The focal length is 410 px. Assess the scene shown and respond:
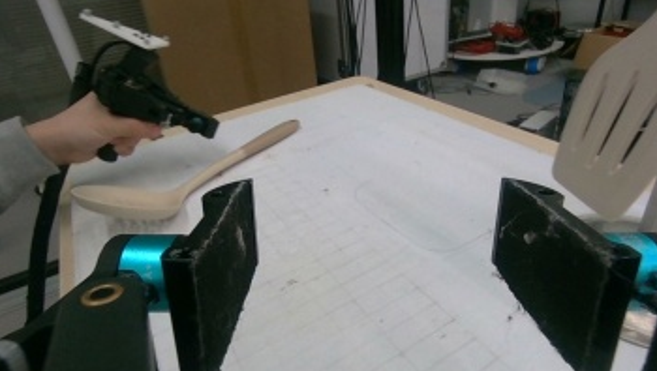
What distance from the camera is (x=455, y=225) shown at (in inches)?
14.99

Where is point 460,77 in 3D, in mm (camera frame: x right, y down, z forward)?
(886, -723, 2726)

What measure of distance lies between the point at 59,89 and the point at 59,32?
0.729 meters

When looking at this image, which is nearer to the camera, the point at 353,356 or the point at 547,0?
the point at 353,356

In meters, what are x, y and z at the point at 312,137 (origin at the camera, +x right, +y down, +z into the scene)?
(-0.023, -0.069, 0.589)

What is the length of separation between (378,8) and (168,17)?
90.6cm

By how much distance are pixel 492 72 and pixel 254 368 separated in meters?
2.744

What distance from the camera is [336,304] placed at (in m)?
0.314

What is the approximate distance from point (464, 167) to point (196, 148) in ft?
1.242

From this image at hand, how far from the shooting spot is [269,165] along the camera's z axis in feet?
1.736

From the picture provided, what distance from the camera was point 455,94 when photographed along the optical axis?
246.6 centimetres

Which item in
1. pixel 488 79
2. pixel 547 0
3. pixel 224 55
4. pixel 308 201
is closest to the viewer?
pixel 308 201

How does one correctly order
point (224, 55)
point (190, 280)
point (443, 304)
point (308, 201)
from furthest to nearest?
1. point (224, 55)
2. point (308, 201)
3. point (443, 304)
4. point (190, 280)

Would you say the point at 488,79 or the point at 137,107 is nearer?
the point at 137,107

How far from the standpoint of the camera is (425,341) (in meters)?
0.275

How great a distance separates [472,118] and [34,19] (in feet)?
8.713

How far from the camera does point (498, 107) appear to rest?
2233 millimetres

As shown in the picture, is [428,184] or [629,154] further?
[428,184]

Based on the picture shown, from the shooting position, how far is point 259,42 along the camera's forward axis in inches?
75.98

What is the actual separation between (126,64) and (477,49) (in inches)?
105.80

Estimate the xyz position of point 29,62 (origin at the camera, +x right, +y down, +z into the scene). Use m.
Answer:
(-1.730, -0.711, 2.377)

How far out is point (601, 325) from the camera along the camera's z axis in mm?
68

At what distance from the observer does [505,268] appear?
3.88 inches
